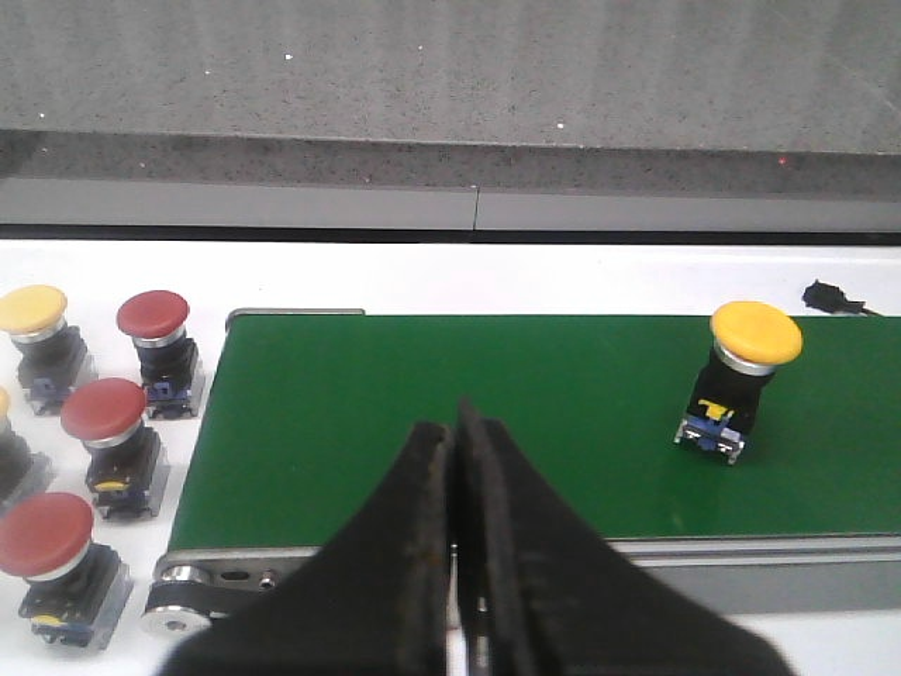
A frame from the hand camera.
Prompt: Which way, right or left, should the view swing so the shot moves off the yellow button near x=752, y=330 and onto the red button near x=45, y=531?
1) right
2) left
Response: 2

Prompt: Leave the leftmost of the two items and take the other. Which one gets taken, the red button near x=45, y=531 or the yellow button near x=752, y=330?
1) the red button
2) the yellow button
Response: 2

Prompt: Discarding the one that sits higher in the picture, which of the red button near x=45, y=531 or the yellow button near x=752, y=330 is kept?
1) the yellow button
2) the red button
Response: 2

